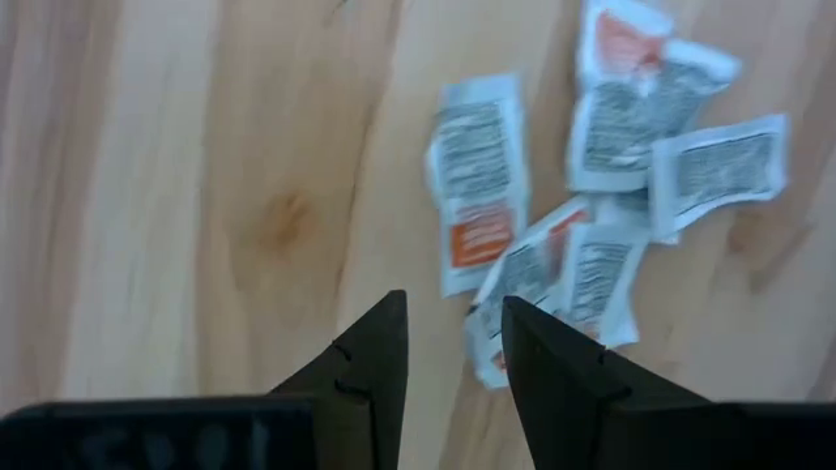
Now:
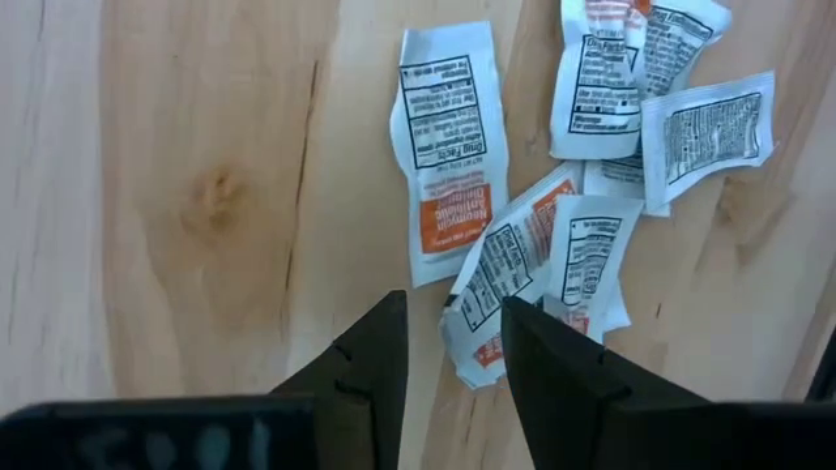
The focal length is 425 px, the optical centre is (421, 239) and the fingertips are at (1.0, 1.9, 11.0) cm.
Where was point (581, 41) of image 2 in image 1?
[594, 91]
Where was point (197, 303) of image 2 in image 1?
[265, 304]
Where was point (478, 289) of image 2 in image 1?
[497, 301]
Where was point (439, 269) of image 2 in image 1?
[464, 282]
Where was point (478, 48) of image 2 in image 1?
[505, 98]
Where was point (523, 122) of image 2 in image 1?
[541, 159]
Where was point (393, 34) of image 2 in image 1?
[433, 86]
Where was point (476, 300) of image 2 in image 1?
[494, 311]
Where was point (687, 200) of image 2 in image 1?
[696, 230]
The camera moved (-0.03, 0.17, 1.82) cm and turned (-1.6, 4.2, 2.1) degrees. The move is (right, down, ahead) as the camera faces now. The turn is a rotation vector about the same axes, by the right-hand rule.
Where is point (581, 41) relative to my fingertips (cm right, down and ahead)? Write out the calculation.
In image 1: (594, 91)
Lens distortion: small
Corrected for the turn = (594, 91) rotated by (1.6, -4.2, -2.1) degrees = (555, 76)
Shift in y = 76 - 41 = 35 px
Pixels from centre = 76 - 239 = -163 px
Depth = (focal length · move down - pixels from centre · move ahead) / shift = (425 · 0.17 - (-163) · 1.82) / 35 = (72.25 - (-296.66)) / 35 = 368.91 / 35 = 10.5 cm
Right of the camera = (x - centre x) · depth / focal length = (581 - 421) · 10.5 / 425 = 4.0 cm
Down from the camera = (y - centre y) · depth / focal length = (41 - 239) · 10.5 / 425 = -4.9 cm
Offset = (right, down, depth) - fingertips = (4.0, -4.9, 10.5) - (1.0, 1.9, 11.0) = (3.0, -6.8, -0.5) cm
Is that point where the fingertips would close? no
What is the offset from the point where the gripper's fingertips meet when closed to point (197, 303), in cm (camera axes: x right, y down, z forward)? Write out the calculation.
In image 1: (265, 304)
Lens distortion: small
Corrected for the turn = (265, 304) rotated by (1.6, -4.2, -2.1) degrees = (232, 300)
Shift in x = 232 - 197 = 35 px
Pixels from centre = 232 - 421 = -189 px
Depth = (focal length · move right - pixels from centre · move ahead) / shift = (425 · (-0.03) - (-189) · 1.82) / 35 = (-12.75 - (-343.98)) / 35 = 331.23 / 35 = 9.5 cm
Right of the camera = (x - centre x) · depth / focal length = (197 - 421) · 9.5 / 425 = -5.0 cm
Down from the camera = (y - centre y) · depth / focal length = (303 - 239) · 9.5 / 425 = 1.4 cm
Offset = (right, down, depth) - fingertips = (-5.0, 1.4, 9.5) - (1.0, 1.9, 11.0) = (-6.0, -0.5, -1.5) cm
Is that point where the fingertips would close? no
